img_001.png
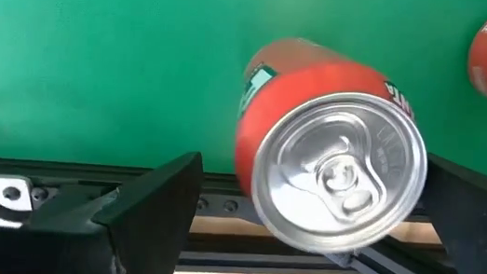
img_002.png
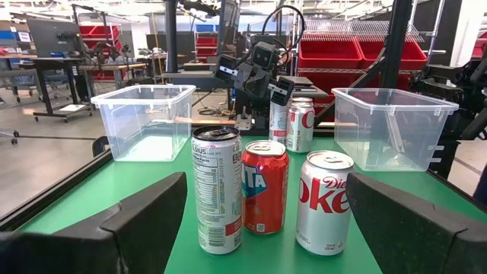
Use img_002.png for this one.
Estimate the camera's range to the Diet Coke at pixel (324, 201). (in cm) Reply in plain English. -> The distance between the lens and the Diet Coke at pixel (324, 201) is 27.8 centimeters.
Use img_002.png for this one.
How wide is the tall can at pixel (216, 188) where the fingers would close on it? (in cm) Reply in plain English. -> To grasp the tall can at pixel (216, 188), the gripper must open about 5.2 centimeters.
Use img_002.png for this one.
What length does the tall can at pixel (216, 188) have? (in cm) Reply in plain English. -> The physical length of the tall can at pixel (216, 188) comes to roughly 15.8 centimeters.
